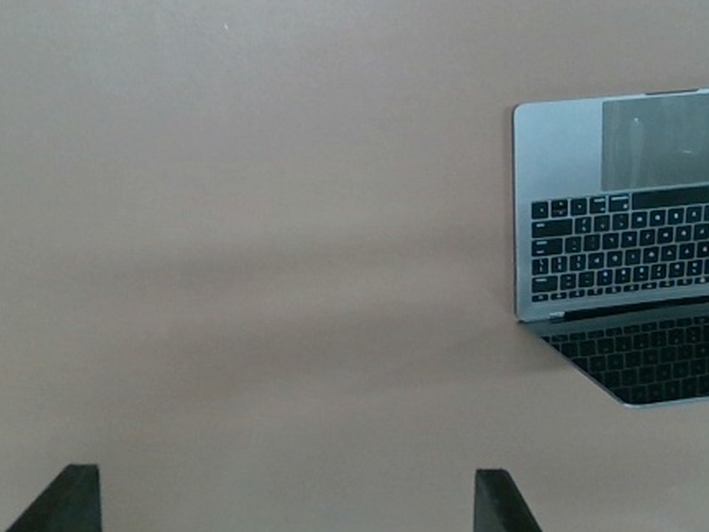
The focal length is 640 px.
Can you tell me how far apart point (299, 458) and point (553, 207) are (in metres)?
0.351

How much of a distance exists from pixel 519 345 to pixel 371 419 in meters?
0.165

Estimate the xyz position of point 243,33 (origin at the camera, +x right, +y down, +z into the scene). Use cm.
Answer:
(-9.5, -19.9, 53.3)

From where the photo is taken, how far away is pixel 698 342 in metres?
0.550

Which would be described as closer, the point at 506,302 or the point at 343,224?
the point at 343,224

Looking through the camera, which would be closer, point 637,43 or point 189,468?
point 637,43

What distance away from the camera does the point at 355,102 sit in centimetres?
56.2

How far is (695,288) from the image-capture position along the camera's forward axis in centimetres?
65.3

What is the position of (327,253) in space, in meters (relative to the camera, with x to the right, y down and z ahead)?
(-0.026, -0.012, 0.594)

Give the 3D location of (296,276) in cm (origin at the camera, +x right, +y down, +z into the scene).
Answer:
(-5.5, 1.0, 59.6)

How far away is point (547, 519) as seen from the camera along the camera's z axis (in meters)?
0.704

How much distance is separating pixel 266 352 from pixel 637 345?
331 millimetres

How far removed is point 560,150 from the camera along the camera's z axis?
0.594 m

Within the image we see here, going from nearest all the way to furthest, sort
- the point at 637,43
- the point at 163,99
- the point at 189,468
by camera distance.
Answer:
the point at 163,99, the point at 637,43, the point at 189,468

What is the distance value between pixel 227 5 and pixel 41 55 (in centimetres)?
16.1

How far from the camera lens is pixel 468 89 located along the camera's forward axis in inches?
22.54

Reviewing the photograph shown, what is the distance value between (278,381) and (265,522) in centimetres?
15.7

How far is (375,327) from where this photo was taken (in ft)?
2.034

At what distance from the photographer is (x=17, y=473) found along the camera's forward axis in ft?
2.001

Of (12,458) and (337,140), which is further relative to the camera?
(12,458)

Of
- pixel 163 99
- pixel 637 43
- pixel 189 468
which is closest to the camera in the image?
pixel 163 99

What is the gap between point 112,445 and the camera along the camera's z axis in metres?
0.616

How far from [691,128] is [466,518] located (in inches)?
17.83
